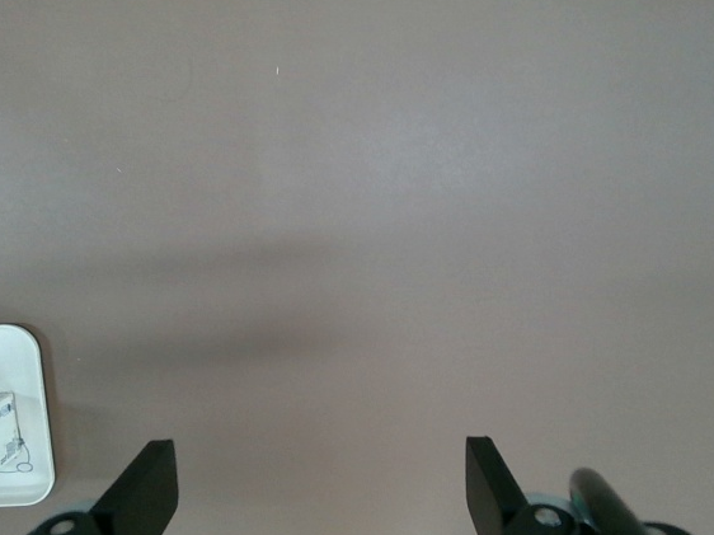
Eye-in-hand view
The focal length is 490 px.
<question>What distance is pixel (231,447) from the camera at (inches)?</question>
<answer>23.0 in</answer>
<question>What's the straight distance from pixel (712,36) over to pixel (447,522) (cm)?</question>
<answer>63.1 cm</answer>
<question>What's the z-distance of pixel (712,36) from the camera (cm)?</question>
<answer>52.9 cm</answer>
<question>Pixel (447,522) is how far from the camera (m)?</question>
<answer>0.602 m</answer>
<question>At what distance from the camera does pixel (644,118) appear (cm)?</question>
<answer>54.0 cm</answer>
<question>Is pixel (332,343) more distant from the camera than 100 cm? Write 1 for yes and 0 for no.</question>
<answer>0</answer>
